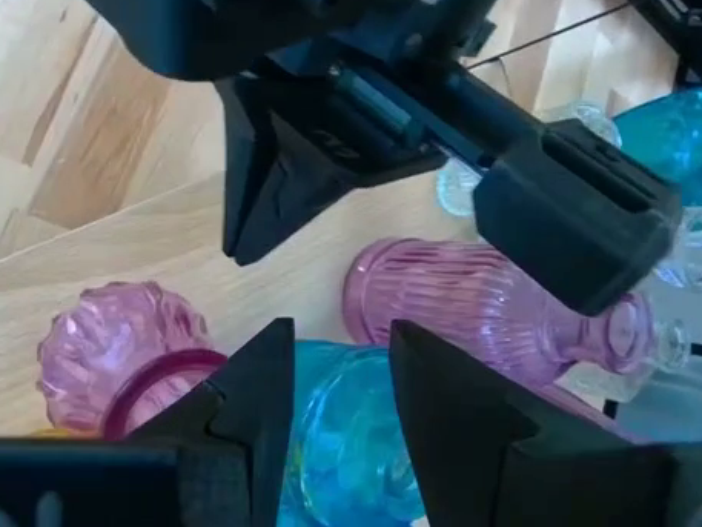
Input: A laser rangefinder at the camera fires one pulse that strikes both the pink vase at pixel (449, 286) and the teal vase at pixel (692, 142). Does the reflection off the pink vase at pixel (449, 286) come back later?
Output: no
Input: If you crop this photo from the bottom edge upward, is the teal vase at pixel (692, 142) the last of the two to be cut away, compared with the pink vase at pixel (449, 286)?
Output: yes
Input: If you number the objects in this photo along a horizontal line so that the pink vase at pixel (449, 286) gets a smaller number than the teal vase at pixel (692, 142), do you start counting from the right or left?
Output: left
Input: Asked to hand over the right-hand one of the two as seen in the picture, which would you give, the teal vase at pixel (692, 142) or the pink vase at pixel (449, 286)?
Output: the teal vase
